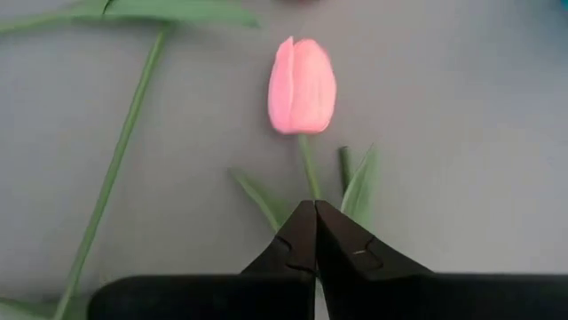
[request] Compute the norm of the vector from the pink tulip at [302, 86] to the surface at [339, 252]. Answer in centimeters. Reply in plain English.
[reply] distance from the pink tulip at [302, 86] to the surface at [339, 252] is roughly 8.5 centimeters
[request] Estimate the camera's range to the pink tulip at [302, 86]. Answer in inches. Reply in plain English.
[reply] From the lens, the pink tulip at [302, 86] is about 5.2 inches away.
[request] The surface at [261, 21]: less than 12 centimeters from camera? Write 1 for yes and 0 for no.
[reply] 0
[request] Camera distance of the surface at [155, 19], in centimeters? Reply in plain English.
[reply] The surface at [155, 19] is at a depth of 14.9 centimeters.
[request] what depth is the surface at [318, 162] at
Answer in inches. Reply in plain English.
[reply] The surface at [318, 162] appears at a camera distance of 6.1 inches.
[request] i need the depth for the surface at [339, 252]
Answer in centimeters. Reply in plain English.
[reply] The z-distance from the camera to the surface at [339, 252] is 6.9 centimeters.
